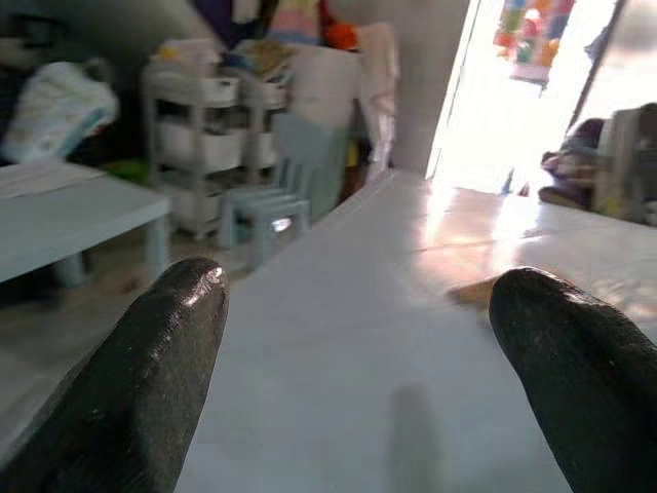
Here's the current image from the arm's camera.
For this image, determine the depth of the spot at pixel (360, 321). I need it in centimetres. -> 35.4
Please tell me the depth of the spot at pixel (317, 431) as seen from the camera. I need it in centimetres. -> 24.2
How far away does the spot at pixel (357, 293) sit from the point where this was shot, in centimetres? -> 40.0
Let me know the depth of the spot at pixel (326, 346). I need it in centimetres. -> 31.8
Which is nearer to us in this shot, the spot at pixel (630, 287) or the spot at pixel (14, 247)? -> spot at pixel (630, 287)
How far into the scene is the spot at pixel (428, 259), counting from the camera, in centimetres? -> 49.5
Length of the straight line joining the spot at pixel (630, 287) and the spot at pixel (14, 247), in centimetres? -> 109.7
